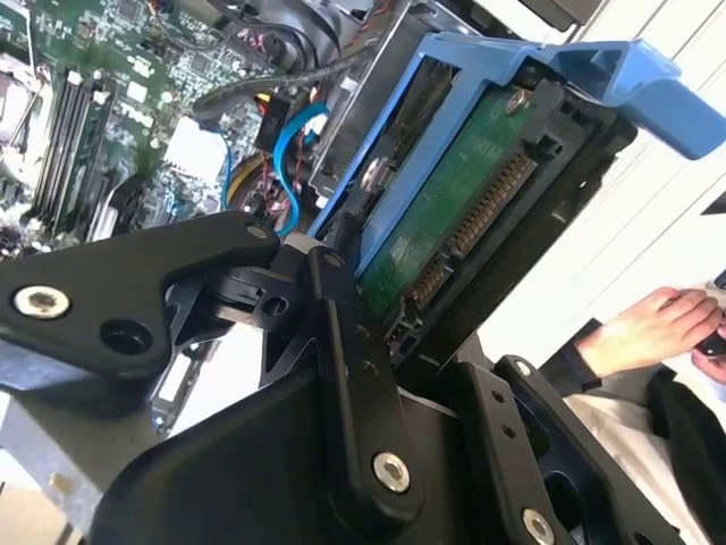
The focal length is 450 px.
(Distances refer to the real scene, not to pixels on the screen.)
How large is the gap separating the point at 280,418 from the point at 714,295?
749 millimetres

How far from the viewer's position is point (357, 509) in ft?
0.20

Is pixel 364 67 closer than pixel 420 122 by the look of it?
No

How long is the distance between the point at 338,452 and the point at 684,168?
476mm

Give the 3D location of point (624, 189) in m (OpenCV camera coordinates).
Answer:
(0.249, -0.077, 0.422)

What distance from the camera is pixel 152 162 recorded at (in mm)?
390

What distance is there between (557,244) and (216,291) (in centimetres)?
41.9

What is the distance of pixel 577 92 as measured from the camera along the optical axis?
8.6 centimetres

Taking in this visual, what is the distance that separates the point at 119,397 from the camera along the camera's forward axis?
0.07 m

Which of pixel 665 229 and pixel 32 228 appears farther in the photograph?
pixel 665 229

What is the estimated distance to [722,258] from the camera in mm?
580

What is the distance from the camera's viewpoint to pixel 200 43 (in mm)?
345

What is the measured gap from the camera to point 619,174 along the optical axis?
1.362ft

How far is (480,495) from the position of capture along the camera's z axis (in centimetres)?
7.8

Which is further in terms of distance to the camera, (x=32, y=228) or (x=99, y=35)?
(x=32, y=228)

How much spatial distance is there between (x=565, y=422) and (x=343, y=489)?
6.5 centimetres

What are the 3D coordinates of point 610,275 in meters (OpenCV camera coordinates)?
(0.265, 0.005, 0.474)

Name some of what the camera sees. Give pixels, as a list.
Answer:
- blue cable (279, 157)
